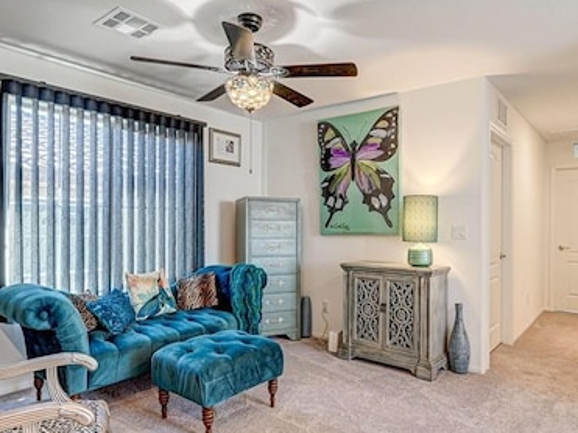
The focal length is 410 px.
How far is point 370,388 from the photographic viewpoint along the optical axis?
3.07 metres

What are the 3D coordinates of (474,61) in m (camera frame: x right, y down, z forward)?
(1.43, -1.18, 3.11)

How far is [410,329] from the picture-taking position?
3.35m

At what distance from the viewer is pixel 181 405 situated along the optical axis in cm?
284

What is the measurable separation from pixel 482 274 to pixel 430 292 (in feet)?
1.71

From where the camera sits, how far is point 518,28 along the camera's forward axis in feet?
8.41

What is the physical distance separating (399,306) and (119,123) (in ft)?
9.43

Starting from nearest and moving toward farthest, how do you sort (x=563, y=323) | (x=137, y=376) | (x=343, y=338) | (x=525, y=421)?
(x=525, y=421) < (x=137, y=376) < (x=343, y=338) < (x=563, y=323)

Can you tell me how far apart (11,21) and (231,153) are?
7.77 feet

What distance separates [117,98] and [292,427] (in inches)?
120

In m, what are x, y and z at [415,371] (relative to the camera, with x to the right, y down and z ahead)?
(1.04, 1.27, 3.29)

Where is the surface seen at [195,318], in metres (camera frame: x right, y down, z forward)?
(-0.75, 0.84, 3.41)

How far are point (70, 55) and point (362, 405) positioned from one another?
3.33 metres

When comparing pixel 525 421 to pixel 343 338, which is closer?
pixel 525 421

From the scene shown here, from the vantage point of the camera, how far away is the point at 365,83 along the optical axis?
146 inches

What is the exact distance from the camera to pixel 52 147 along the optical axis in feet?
10.8

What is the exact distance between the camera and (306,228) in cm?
472

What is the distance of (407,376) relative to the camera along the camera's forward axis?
10.8 ft

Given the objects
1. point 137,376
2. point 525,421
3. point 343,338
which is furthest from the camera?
point 343,338

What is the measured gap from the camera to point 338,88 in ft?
12.6

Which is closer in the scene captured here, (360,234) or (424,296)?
(424,296)

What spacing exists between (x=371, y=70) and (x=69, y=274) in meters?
2.92

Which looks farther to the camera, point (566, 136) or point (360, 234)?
point (566, 136)
